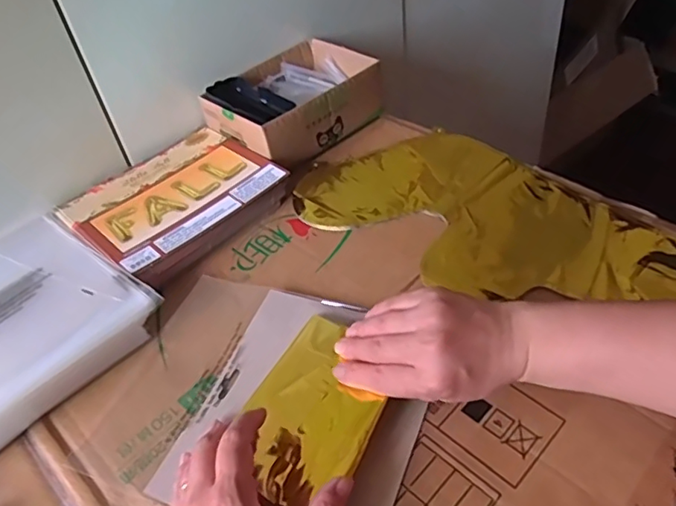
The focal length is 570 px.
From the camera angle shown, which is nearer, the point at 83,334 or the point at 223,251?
the point at 83,334

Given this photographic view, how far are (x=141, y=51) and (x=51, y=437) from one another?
0.466m

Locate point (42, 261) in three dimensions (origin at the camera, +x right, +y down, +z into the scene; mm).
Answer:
(-289, 8, 558)

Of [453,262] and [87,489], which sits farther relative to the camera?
[453,262]

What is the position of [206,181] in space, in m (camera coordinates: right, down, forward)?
(-0.143, -0.078, 0.619)

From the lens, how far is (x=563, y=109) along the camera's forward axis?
1.783m

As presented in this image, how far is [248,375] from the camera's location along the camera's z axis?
45.9 centimetres

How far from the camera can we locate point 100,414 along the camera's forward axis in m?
0.457

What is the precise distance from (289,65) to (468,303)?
1.544ft

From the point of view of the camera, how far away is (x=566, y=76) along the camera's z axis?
1.732m

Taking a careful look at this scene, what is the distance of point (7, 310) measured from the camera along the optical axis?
1.687 ft

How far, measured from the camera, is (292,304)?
501mm

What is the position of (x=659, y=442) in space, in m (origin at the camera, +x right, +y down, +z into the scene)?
(0.223, 0.131, 0.395)

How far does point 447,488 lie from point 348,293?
0.627 feet

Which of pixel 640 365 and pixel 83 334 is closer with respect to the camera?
pixel 640 365

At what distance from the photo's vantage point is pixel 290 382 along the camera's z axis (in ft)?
1.442

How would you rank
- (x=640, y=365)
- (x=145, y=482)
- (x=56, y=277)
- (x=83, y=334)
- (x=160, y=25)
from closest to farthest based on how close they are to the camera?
(x=640, y=365)
(x=145, y=482)
(x=83, y=334)
(x=56, y=277)
(x=160, y=25)

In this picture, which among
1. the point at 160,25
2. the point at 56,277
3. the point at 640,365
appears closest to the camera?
the point at 640,365

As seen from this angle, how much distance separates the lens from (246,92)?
687 mm

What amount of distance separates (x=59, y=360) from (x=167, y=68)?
0.410 metres

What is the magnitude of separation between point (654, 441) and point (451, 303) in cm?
17.3

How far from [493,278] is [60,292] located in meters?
0.392

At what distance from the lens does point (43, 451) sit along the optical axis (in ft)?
1.443
